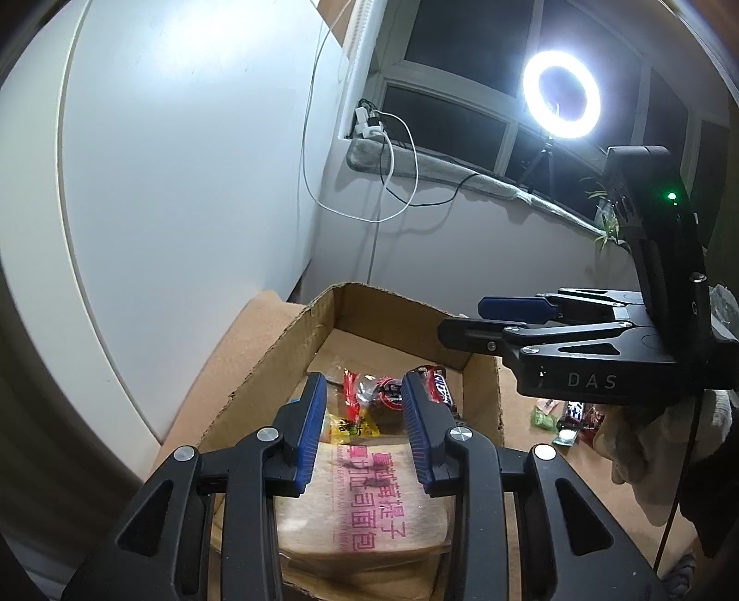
pixel (208, 259) depth from viewpoint (millimetres) = 220
lens-to-pixel (469, 105) distance (millimetres) = 1062
pixel (529, 425) depth (from camera) (millimetres) = 251
more distant of pixel (489, 330) / pixel (438, 97) = pixel (438, 97)
camera-to-pixel (504, 375) distance (millimetres) = 309
camera depth of pixel (286, 256) (millimetres) = 483
